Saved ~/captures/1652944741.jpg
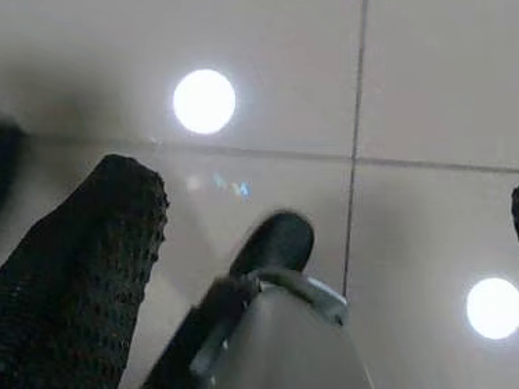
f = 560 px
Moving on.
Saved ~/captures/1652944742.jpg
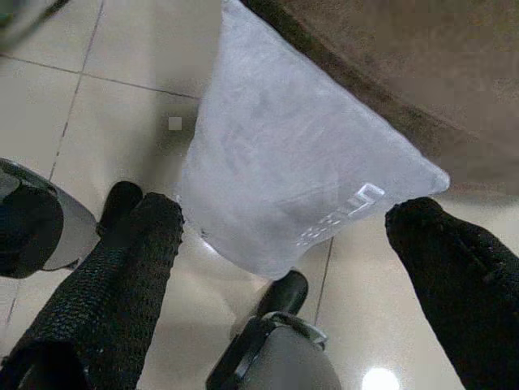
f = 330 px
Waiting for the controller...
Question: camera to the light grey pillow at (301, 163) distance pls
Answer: 33.1 centimetres

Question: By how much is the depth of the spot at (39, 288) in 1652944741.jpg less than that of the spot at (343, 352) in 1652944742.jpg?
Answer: 54.6 centimetres

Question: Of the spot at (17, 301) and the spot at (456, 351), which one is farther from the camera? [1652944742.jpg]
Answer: the spot at (17, 301)

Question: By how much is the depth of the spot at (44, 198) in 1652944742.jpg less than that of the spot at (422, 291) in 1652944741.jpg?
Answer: 28.9 centimetres

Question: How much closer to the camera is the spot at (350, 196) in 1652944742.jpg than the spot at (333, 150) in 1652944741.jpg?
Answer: 26.5 centimetres

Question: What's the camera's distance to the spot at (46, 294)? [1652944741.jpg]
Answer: 6.8 centimetres

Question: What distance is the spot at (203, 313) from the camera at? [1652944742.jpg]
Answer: 60.7 centimetres

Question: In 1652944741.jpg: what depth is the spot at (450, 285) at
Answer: 58.2 centimetres

